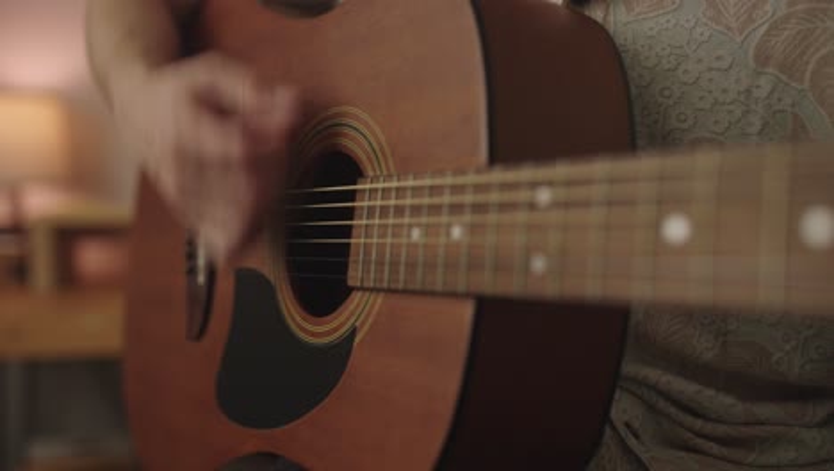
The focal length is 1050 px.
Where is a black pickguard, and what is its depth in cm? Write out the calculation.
Position in the image: (273, 361)
Opposite edges: (241, 270), (293, 421)
Size in the image = √((293 − 241)² + (421 − 270)²) = 160 px
Physical size ≈ 9.9 cm
Depth = focal length × physical size / size in the image = 1050 × 9.9 / 160 = 65.0 cm
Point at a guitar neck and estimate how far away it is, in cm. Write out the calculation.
Position in the image: (612, 229)
Opposite edges: (351, 239), (833, 225)
Size in the image = √((833 − 351)² + (239 − 225)²) = 482 px
Physical size ≈ 19.6 cm
Depth = focal length × physical size / size in the image = 1050 × 19.6 / 482 = 42.7 cm
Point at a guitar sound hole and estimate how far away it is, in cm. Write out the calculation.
Position in the image: (321, 234)
Opposite edges: (314, 314), (330, 154)
Size in the image = √((330 − 314)² + (314 − 154)²) = 161 px
Physical size ≈ 9.8 cm
Depth = focal length × physical size / size in the image = 1050 × 9.8 / 161 = 63.9 cm
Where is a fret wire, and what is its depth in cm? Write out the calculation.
Position in the image: (597, 232)
Opposite edges: (592, 297), (605, 165)
Size in the image = √((605 − 592)² + (297 − 165)²) = 133 px
Physical size ≈ 5.5 cm
Depth = focal length × physical size / size in the image = 1050 × 5.5 / 133 = 43.4 cm
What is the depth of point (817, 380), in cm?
54.0
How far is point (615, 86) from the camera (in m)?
0.560
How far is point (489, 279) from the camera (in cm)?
47.7
